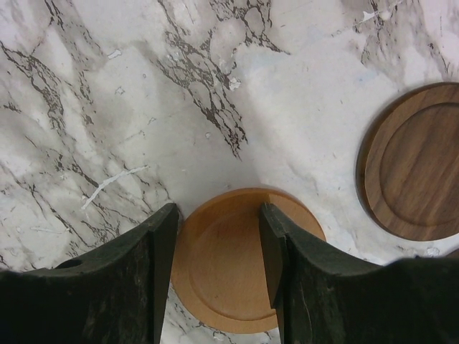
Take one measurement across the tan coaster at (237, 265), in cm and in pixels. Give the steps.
Actual size ≈ 9.0 cm
Edges: (203, 323), (277, 190)
Size in the image = √((277 − 203)² + (323 − 190)²) = 152 px
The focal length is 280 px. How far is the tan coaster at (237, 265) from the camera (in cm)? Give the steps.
Distance from the camera = focal length × actual size ÷ size in the image = 280 × 9.0 ÷ 152 = 16.6 cm
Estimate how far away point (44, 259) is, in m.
0.155
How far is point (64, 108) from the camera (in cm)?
13.8
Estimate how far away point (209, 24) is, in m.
0.135
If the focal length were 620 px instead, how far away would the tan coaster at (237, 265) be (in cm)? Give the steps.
Distance from the camera = focal length × actual size ÷ size in the image = 620 × 9.0 ÷ 152 = 36.7 cm
